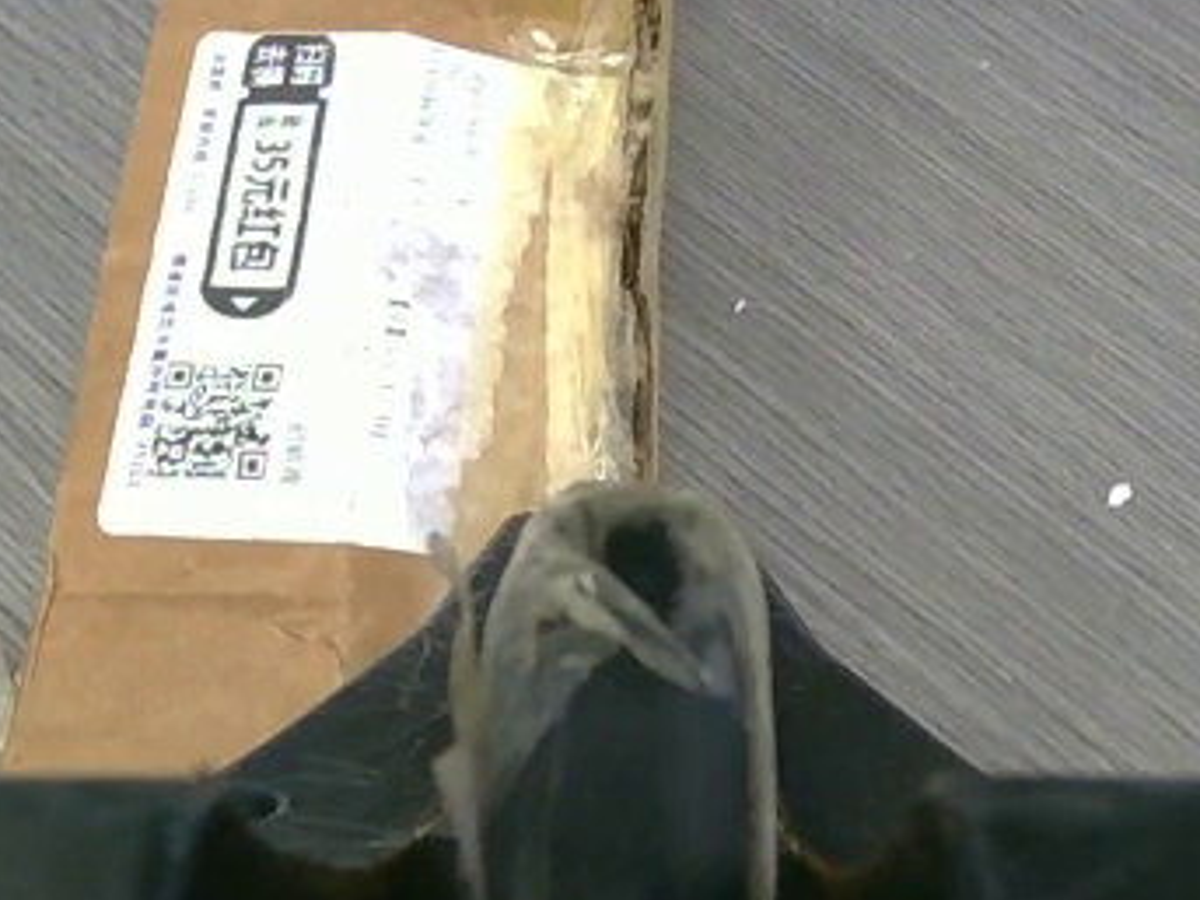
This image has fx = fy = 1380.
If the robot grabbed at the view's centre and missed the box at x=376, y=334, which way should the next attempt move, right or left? left
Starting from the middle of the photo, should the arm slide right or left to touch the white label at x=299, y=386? left
